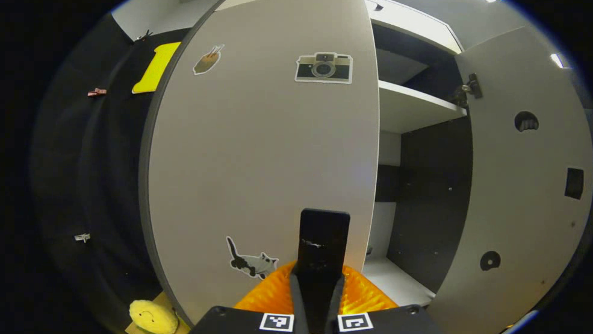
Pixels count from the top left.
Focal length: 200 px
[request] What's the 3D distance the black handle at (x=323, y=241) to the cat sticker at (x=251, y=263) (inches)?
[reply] 4 inches.
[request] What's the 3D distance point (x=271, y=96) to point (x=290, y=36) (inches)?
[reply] 3 inches.
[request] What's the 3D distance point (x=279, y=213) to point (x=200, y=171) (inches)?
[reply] 4 inches.
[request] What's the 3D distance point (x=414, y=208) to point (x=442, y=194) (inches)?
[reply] 5 inches.
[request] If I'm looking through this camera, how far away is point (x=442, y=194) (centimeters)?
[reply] 31 centimeters.
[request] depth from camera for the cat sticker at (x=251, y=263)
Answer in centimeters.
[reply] 16 centimeters.
